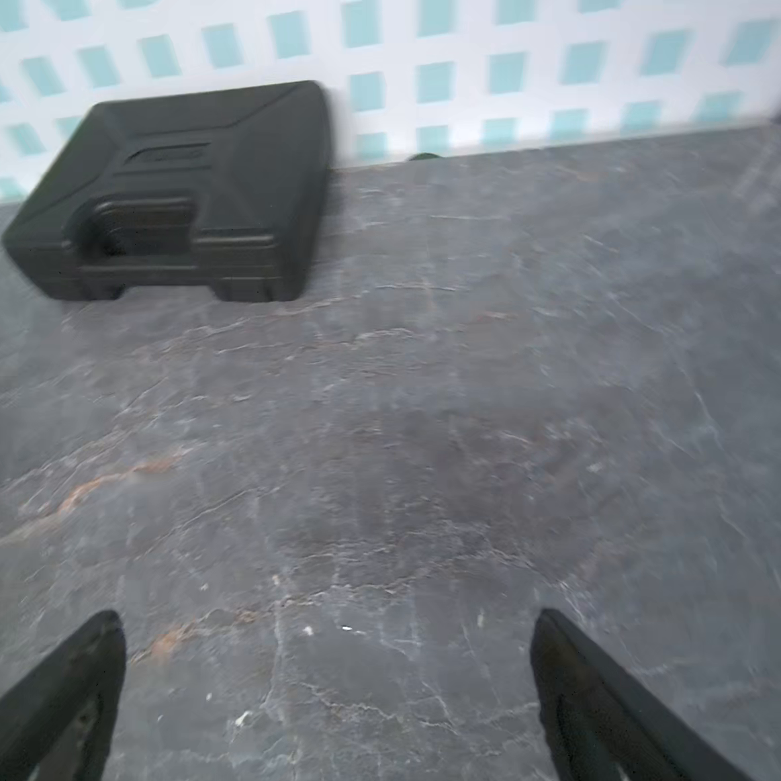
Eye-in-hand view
Operator: distance from fingertips to the black case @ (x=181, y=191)?
A. 16.3 cm B. 8.3 cm C. 31.8 cm
Robot: C
